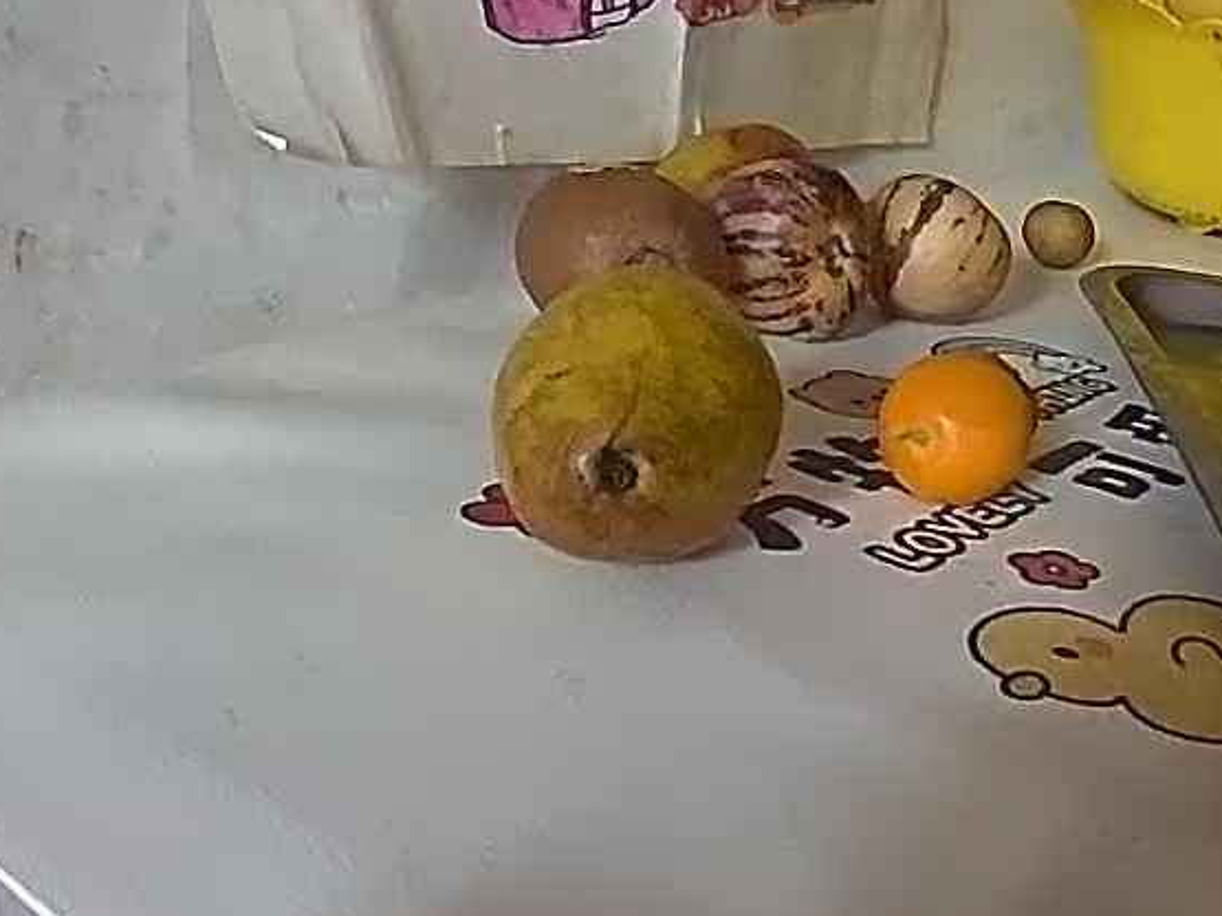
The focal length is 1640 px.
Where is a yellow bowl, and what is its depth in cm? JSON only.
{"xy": [1220, 124], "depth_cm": 60.8}
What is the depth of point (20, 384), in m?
0.381
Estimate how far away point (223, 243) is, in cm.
41.5
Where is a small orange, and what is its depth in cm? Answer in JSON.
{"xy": [952, 423], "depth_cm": 34.0}
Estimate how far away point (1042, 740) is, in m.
0.262
